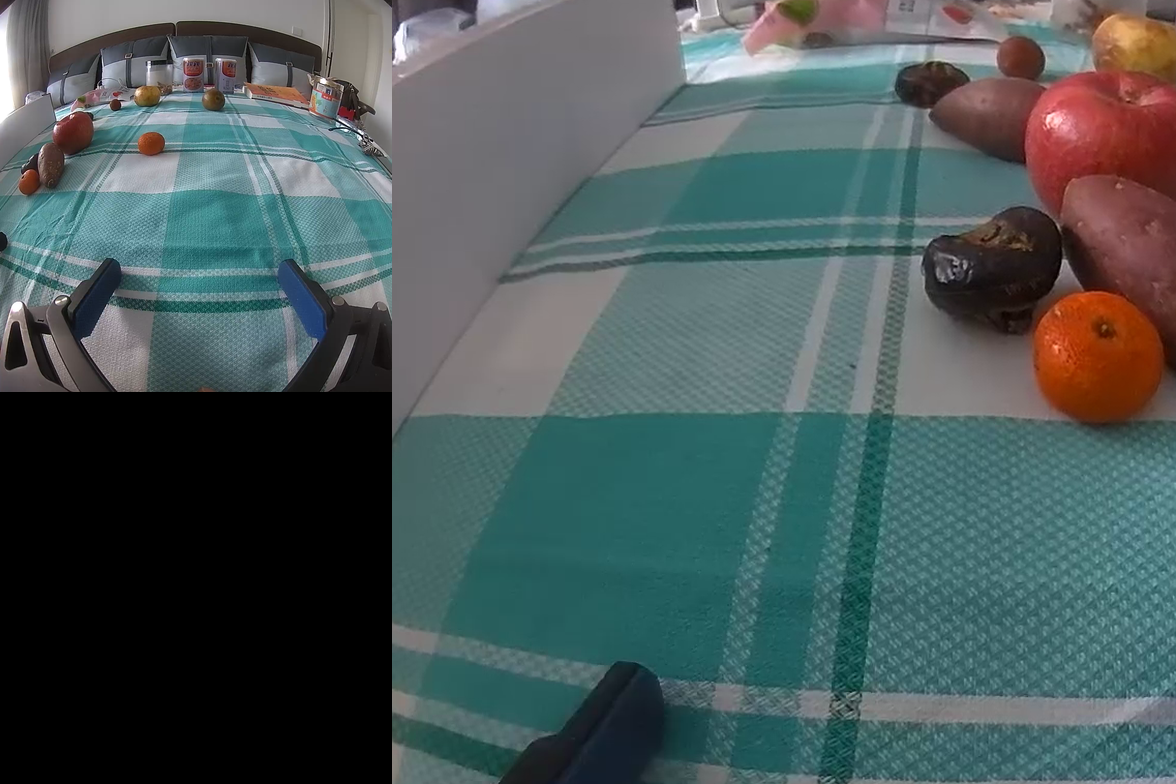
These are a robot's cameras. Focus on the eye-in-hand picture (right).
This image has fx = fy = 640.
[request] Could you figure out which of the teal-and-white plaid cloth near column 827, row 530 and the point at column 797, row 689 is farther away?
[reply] teal-and-white plaid cloth near column 827, row 530
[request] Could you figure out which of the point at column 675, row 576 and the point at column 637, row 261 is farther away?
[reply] point at column 637, row 261
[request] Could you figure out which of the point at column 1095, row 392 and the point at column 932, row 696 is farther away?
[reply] point at column 1095, row 392
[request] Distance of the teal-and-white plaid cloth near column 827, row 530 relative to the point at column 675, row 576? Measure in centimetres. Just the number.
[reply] 3.4
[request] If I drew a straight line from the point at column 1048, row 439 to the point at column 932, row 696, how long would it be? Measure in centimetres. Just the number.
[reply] 6.9
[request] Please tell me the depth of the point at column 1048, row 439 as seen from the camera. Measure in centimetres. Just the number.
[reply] 14.0
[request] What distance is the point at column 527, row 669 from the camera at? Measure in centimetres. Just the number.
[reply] 12.1
